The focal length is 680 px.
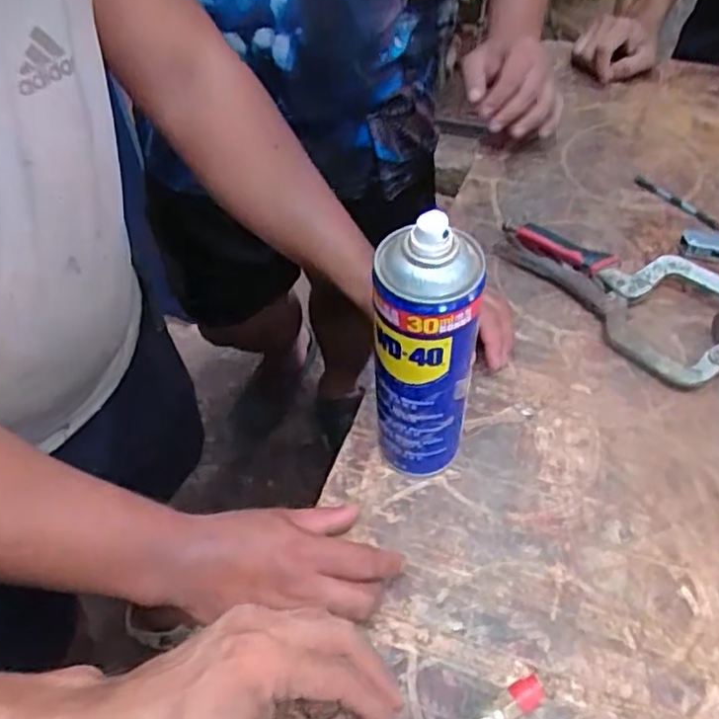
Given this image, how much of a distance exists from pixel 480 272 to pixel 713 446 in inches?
11.19

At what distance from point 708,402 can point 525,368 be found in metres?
0.150

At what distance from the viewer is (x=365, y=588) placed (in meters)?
0.433

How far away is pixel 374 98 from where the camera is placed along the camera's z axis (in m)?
0.748

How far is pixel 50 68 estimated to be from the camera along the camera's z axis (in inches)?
16.98

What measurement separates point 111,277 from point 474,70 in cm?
49.0

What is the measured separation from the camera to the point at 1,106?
421mm

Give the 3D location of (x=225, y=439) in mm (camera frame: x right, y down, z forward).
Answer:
(-300, 179, 1537)

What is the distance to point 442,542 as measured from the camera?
48.3 cm

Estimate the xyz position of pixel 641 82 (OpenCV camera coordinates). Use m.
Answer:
(0.350, -0.344, 0.831)

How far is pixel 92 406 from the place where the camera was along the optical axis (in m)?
0.572

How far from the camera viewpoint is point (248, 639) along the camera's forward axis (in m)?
0.303

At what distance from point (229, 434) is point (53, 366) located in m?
1.079

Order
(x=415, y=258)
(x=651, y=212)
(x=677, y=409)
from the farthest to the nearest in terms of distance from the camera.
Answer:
(x=651, y=212) → (x=677, y=409) → (x=415, y=258)

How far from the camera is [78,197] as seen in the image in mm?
448

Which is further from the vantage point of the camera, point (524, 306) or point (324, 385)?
point (324, 385)

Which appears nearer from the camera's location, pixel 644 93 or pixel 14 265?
pixel 14 265

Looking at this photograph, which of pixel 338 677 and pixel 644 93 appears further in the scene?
pixel 644 93

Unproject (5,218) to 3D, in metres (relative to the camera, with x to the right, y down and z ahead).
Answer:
(-0.213, -0.085, 0.418)

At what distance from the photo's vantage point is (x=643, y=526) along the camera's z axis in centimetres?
48.2

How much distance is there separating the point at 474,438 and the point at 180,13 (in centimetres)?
48.4

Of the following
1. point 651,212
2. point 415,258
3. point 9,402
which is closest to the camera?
point 415,258

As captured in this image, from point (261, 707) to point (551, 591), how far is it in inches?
9.58
